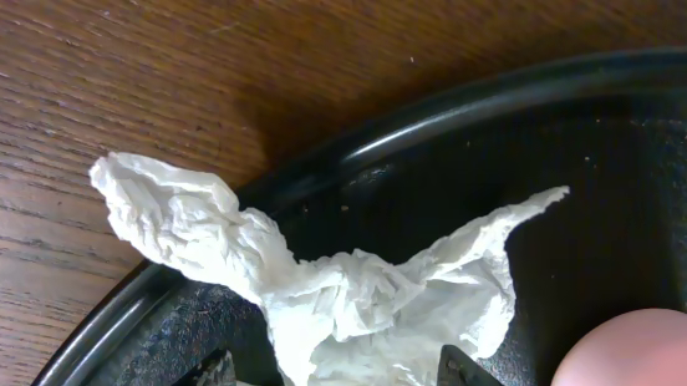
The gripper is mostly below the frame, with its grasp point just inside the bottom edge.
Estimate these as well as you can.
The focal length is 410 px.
The gripper-frame vertical offset from the gripper line to the round black tray at 610,125 comes out to 0.049m up.
Only counting the approach direction, the round black tray at 610,125 is forward of the fingertip plane by 0.038m.
Relative to the gripper, the round black tray at 610,125 is on the right.
